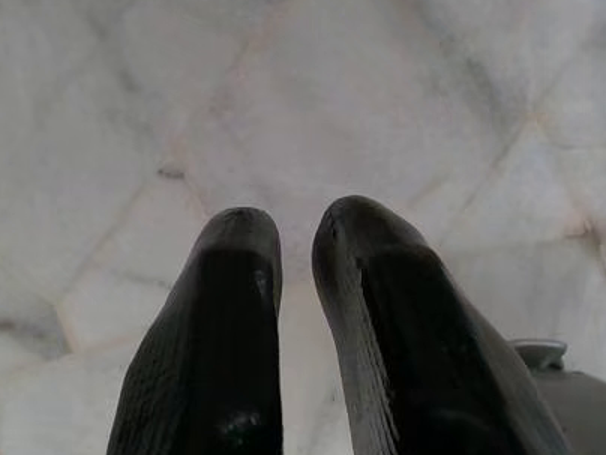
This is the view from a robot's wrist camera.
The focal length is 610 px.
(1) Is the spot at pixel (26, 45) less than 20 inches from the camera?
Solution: No
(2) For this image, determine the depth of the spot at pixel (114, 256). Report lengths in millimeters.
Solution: 695 millimeters
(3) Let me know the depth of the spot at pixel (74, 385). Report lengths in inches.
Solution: 26.9 inches
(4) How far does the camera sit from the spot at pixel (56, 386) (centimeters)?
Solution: 68.3 centimeters
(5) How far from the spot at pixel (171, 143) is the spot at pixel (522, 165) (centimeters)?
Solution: 39.6 centimeters
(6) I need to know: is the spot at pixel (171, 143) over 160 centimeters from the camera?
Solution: No
